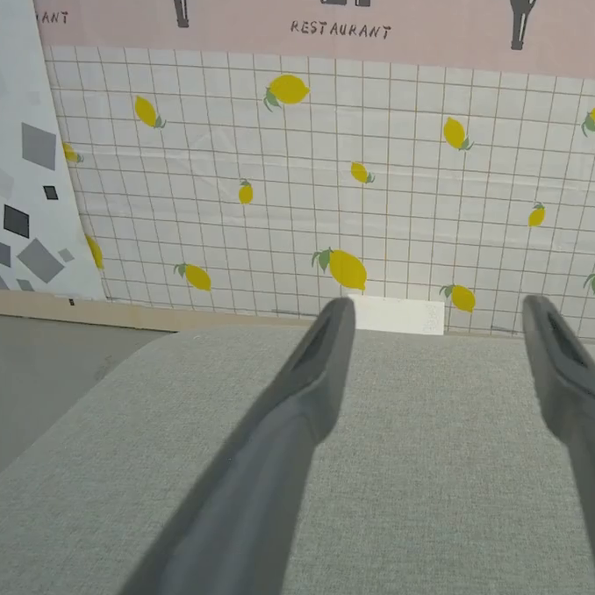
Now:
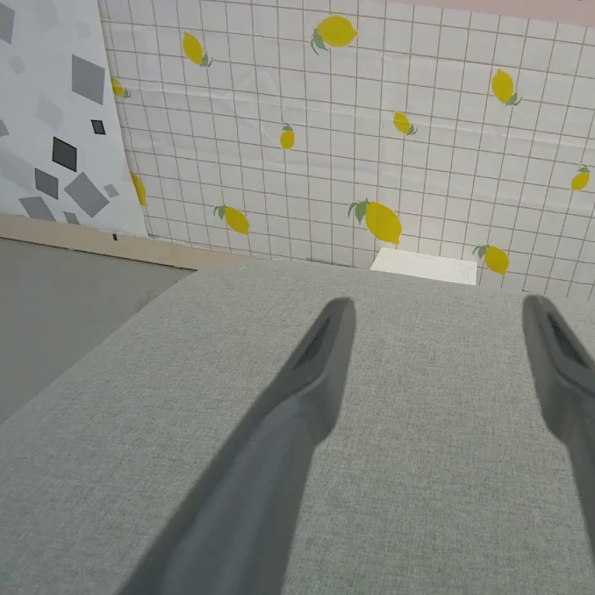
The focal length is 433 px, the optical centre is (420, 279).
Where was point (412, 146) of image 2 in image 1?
[371, 193]
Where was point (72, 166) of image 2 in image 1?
[24, 232]
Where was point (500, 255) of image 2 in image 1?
[466, 294]
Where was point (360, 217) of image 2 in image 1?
[324, 265]
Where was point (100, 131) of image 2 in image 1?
[53, 196]
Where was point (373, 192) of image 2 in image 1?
[335, 241]
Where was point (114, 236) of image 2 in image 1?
[71, 301]
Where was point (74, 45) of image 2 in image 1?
[23, 113]
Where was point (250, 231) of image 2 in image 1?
[212, 287]
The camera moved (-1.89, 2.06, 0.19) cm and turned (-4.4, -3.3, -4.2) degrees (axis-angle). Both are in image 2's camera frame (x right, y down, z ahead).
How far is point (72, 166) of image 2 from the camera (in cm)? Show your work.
Match in image 1: (24, 232)
Lens distortion: too large to triangulate
Depth ≈ 99.4 cm
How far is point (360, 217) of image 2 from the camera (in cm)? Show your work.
Match in image 1: (324, 265)
Lens distortion: small
With the camera's turn undone = (324, 265) rotated by (4.4, 3.3, 4.2) degrees = (352, 226)
Parallax in y = 226 - 217 = 9 px, too small to triangulate
Depth ≈ 96.1 cm
